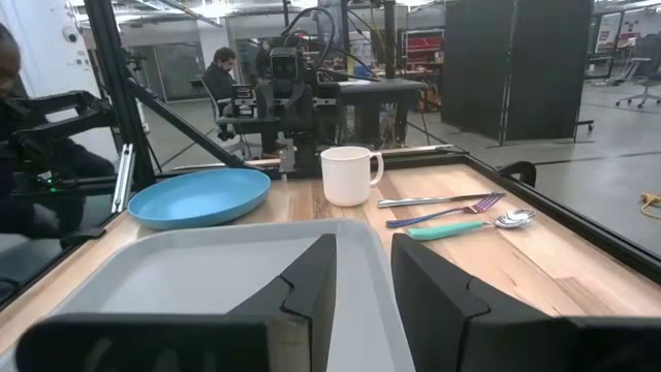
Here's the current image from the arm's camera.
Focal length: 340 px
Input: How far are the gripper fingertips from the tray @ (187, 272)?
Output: 389 mm.
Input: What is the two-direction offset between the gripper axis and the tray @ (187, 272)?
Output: Left 197 mm and down 197 mm.
